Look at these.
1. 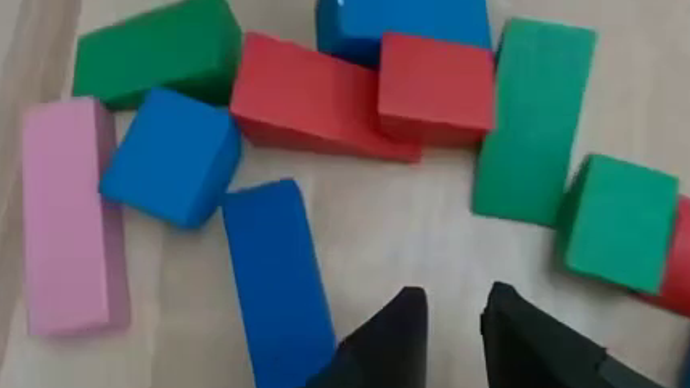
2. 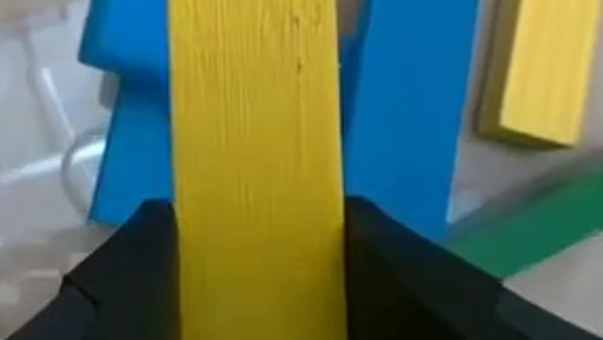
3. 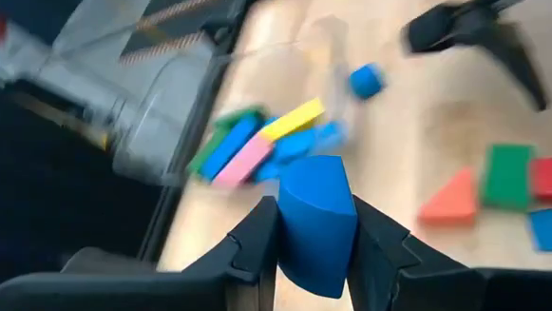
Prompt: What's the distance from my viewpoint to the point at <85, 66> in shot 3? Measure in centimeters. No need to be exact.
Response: 380

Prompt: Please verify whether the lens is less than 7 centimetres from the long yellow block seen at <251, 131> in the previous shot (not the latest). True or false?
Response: false

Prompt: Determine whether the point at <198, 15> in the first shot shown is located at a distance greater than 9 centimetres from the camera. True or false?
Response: true

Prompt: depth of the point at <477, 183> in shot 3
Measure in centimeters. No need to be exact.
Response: 26

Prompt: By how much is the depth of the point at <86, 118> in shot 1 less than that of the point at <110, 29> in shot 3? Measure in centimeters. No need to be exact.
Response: 375

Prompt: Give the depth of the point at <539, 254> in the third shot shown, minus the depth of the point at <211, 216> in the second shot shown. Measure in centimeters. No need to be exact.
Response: 12

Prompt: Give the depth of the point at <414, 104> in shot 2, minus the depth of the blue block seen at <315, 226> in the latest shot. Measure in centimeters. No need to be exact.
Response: 10

